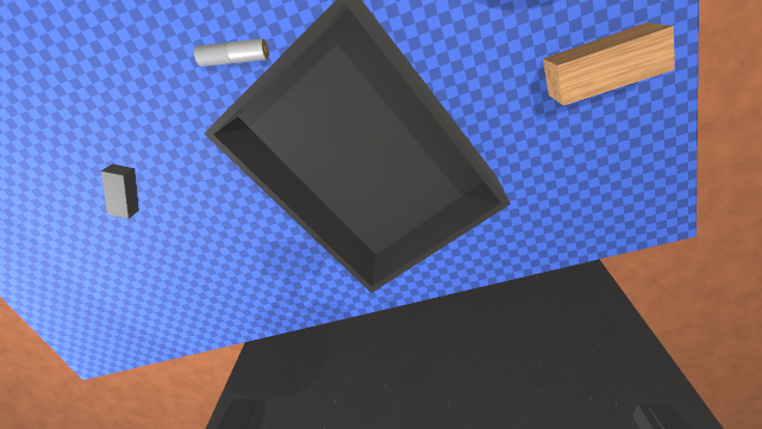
(1) Distance, please: fingertips to the bin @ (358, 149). (Unit: cm)
Solution: 33.4 centimeters
(2) How deep is the battery relative to the fingertips, in the gripper's pointing direction (cm)?
Solution: 31.6 centimeters
(3) Is the block @ (610, 62) positioned less than 80 centimeters from the arm's fingertips?
Solution: yes
(4) how much to nudge the hand left or right for point (230, 28)
(Unit: cm)
Solution: left 16.4 centimeters
(5) how far do the fingers have to go forward to get to point (117, 35)
(Unit: cm)
Solution: 33.9 centimeters
(6) How far is point (326, 185) laterally from where the fingertips are (cm)?
Solution: left 8.3 centimeters
